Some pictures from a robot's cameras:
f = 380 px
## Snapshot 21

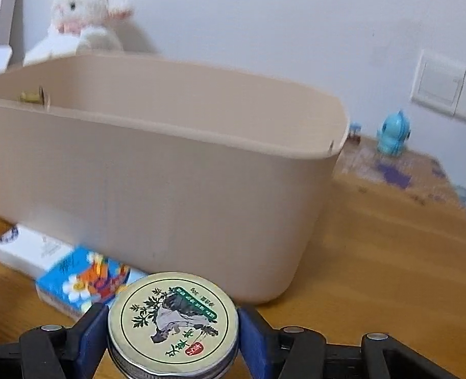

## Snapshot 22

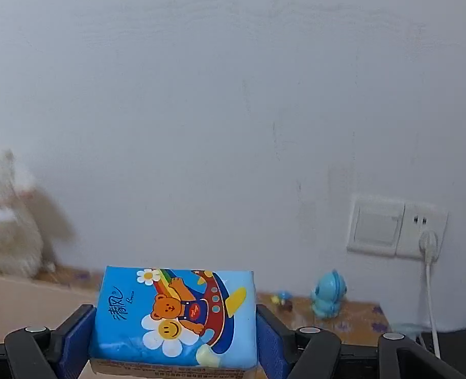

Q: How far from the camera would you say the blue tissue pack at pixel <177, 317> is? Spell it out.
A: twelve centimetres
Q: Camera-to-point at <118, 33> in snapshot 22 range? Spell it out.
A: fifty-five centimetres
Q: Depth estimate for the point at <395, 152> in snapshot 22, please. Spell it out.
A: fifty-six centimetres
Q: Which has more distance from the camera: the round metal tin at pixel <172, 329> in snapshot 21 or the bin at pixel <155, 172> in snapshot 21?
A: the bin
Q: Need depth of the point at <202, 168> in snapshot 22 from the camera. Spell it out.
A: fifty-eight centimetres
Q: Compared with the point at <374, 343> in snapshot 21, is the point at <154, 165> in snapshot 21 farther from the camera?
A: yes
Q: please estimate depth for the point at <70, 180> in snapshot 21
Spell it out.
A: twenty-three centimetres
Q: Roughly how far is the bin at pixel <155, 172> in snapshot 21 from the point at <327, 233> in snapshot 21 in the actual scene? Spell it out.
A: twenty-one centimetres
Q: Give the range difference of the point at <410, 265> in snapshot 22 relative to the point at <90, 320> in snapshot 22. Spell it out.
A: forty-eight centimetres
